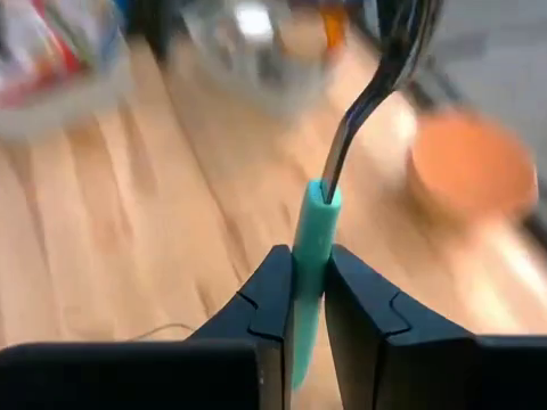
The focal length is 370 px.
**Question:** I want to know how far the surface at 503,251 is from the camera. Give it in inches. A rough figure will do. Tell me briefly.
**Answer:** The surface at 503,251 sits about 18 inches away.

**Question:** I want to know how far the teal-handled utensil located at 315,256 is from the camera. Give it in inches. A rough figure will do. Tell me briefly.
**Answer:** The teal-handled utensil located at 315,256 sits about 4 inches away.

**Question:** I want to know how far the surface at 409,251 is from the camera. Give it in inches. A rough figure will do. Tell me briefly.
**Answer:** The surface at 409,251 sits about 17 inches away.

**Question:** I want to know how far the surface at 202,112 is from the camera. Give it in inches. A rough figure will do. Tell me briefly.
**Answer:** The surface at 202,112 sits about 21 inches away.

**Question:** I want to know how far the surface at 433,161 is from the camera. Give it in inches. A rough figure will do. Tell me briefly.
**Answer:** The surface at 433,161 sits about 19 inches away.

